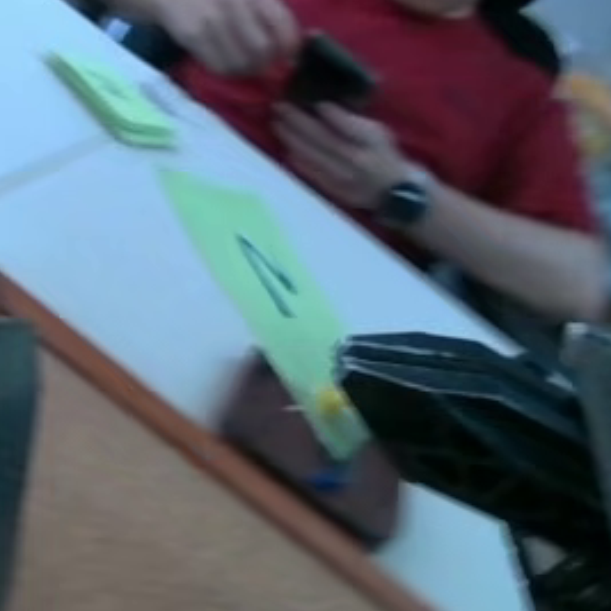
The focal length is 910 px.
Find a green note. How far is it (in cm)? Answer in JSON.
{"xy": [117, 99], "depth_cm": 58.8}
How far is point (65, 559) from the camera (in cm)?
25.4
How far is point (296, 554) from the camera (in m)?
0.320
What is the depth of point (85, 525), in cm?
26.9
